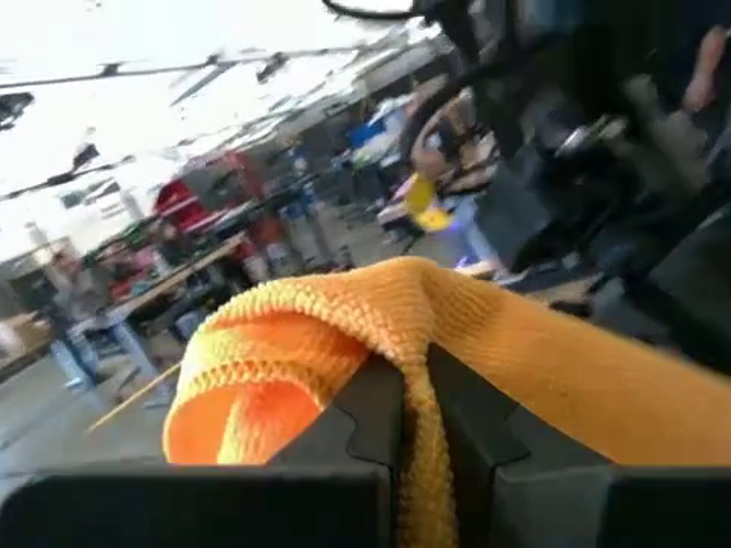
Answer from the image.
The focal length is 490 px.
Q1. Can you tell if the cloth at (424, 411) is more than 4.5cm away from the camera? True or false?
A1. true

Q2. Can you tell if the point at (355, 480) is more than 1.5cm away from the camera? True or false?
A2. true

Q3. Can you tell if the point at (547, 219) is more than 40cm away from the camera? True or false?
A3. false

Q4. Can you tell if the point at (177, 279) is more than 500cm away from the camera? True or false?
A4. false

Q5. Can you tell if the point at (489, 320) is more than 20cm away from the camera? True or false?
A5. false

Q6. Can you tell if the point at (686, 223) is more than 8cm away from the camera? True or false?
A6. true

